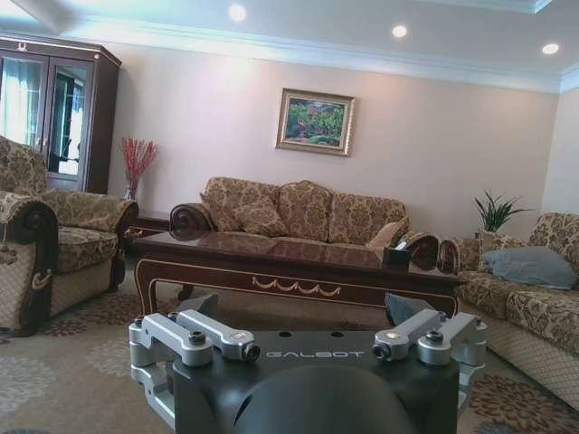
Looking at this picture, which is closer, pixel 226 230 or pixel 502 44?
pixel 226 230

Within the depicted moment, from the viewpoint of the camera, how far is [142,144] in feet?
12.478

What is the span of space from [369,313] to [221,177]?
1.962m

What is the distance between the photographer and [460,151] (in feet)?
12.538

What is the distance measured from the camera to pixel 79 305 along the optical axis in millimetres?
2171

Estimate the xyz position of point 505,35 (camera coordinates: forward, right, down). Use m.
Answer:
(3.230, 2.030, -1.693)

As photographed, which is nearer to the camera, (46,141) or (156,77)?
(46,141)

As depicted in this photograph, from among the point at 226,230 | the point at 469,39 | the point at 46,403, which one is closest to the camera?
the point at 46,403

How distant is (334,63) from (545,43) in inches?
77.60

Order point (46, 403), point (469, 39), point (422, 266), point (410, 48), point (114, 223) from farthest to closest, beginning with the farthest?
point (410, 48) → point (469, 39) → point (114, 223) → point (422, 266) → point (46, 403)

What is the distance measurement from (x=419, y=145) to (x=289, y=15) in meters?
1.875

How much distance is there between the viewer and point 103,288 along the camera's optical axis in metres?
2.336

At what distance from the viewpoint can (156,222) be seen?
3055 mm

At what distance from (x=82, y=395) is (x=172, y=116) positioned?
3157mm

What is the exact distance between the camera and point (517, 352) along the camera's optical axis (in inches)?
74.68

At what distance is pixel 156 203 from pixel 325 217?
6.101 ft

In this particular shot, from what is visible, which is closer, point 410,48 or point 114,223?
point 114,223

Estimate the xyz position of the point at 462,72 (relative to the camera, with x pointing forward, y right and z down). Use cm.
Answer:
(379.6, 192.2, -158.6)

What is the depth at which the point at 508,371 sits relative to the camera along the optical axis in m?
1.938

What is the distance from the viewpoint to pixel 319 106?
3806 mm

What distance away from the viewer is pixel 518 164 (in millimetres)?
3824

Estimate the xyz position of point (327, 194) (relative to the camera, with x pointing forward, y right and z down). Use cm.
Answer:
(363.2, 44.0, -25.0)

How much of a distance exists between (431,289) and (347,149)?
2307mm
